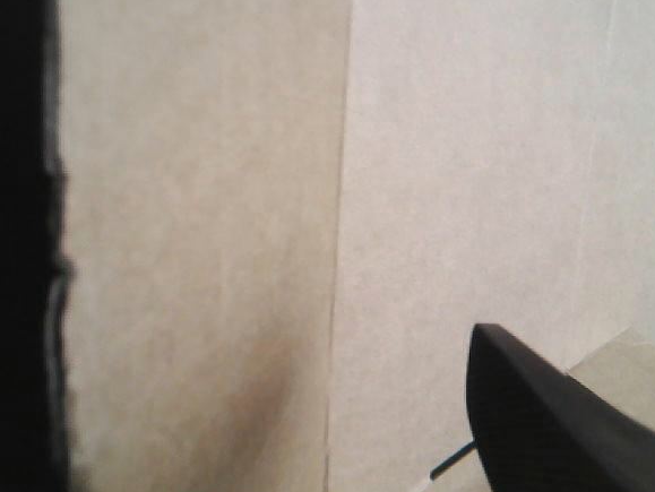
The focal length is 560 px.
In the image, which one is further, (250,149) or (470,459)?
(470,459)

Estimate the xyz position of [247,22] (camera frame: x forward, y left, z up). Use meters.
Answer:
(0.118, 0.017, 0.048)

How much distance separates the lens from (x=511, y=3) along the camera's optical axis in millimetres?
192

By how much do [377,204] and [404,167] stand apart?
0.016 m

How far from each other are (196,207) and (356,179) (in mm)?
52

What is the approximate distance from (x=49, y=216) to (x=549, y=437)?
0.293ft

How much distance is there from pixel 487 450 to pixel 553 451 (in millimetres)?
29

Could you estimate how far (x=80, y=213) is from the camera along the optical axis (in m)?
0.103

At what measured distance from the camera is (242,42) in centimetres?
11.9

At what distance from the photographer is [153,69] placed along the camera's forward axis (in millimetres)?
106

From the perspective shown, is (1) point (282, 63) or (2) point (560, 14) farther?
(2) point (560, 14)

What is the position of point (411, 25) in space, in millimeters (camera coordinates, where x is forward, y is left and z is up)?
(157, -24, 63)

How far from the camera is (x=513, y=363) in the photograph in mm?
99

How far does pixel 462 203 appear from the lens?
20.0 cm

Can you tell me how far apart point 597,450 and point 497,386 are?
0.098ft

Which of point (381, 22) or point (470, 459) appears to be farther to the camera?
point (470, 459)

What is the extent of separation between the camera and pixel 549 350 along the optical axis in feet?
0.953

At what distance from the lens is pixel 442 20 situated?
16.7 centimetres

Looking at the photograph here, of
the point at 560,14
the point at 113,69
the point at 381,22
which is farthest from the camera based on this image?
the point at 560,14

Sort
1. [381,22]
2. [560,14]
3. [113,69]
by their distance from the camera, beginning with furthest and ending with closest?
[560,14] → [381,22] → [113,69]

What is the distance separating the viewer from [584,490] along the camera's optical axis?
0.243 ft

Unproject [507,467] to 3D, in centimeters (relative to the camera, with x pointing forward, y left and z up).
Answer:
(10.1, -3.2, -3.9)

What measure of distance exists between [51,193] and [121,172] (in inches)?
0.52
